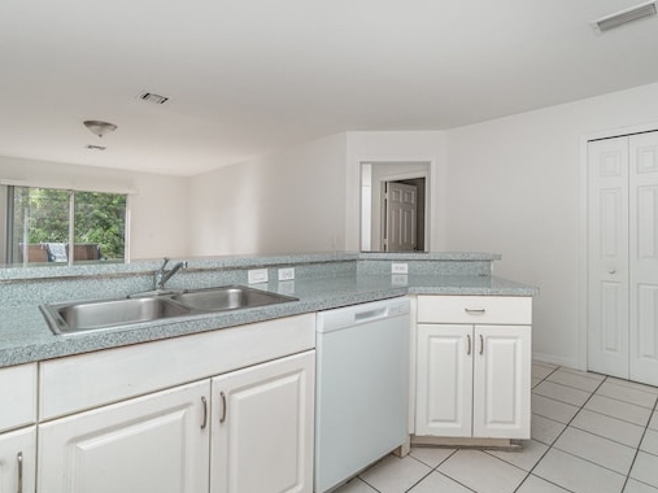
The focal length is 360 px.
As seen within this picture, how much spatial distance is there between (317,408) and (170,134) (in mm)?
3742

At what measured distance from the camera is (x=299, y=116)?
3489 mm

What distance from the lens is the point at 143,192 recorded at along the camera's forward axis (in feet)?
22.1

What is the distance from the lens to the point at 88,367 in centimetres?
96

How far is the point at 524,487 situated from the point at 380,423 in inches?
27.5

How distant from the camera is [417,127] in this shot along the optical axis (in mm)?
3876

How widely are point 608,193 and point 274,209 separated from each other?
12.5 feet

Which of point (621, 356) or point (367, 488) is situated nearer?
point (367, 488)

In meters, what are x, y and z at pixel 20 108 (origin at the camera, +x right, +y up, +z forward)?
(-2.84, 1.28, 3.20)

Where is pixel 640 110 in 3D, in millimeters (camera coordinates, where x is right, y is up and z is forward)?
(2447, 1071, 2782)

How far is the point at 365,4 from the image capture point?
69.4 inches

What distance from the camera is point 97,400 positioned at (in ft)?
3.20

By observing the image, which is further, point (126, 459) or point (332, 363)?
point (332, 363)

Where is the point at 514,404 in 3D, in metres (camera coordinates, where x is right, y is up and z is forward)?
(0.95, -0.80, 1.86)

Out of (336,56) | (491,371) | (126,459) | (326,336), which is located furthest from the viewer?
(336,56)

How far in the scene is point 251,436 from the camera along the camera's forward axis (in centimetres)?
128

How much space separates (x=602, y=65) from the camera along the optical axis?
7.95 ft

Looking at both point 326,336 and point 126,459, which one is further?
point 326,336

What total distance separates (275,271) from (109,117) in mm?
2764

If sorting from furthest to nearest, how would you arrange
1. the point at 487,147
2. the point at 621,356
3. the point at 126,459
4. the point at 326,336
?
the point at 487,147 → the point at 621,356 → the point at 326,336 → the point at 126,459

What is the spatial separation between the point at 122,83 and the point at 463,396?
3.18 metres

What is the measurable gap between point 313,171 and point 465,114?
1.88 m

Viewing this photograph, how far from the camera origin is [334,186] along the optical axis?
165 inches
